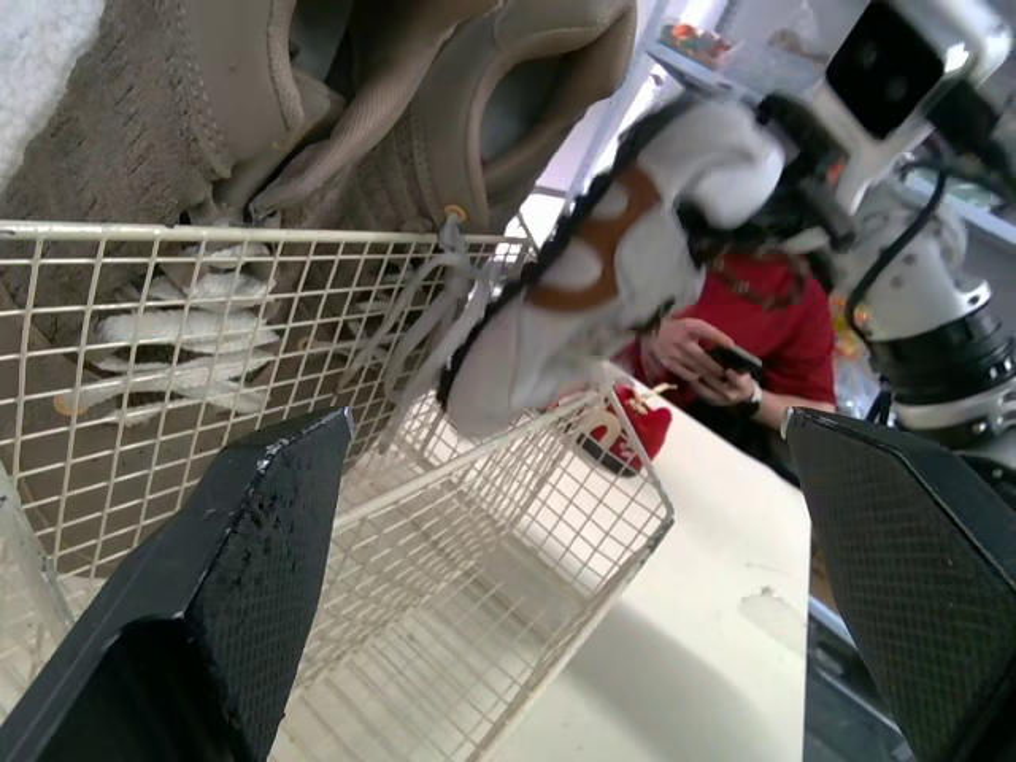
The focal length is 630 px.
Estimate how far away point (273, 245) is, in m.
0.176
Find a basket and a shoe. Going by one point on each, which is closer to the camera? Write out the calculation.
Basket: at (481, 554), depth ~ 37.4 cm
Shoe: at (615, 265), depth ~ 23.0 cm
Depths: 23.0 < 37.4
Closer to the camera: shoe
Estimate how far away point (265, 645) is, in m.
0.068
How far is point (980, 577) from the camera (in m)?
0.061
